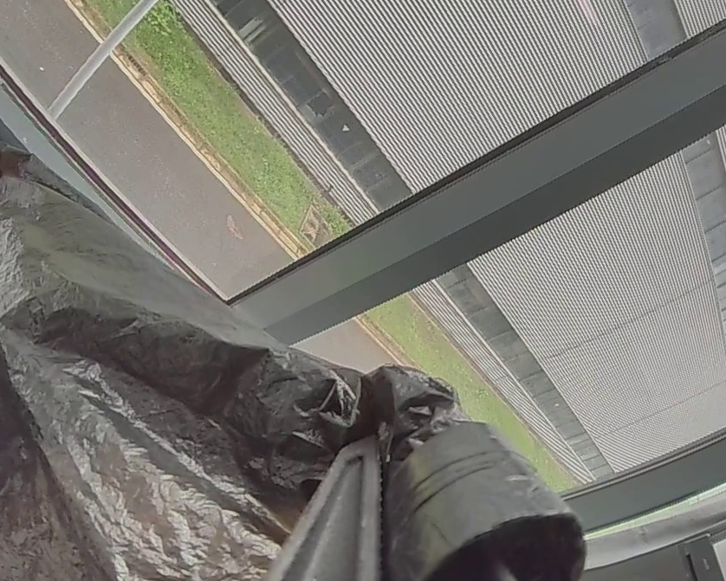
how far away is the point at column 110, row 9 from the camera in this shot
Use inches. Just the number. 24.3
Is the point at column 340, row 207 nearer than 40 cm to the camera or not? no
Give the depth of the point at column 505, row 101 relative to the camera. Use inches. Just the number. 26.8
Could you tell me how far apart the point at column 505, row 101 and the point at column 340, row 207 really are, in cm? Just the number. 36.0
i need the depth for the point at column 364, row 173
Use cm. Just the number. 79.8
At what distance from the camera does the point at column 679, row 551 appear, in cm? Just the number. 136.4
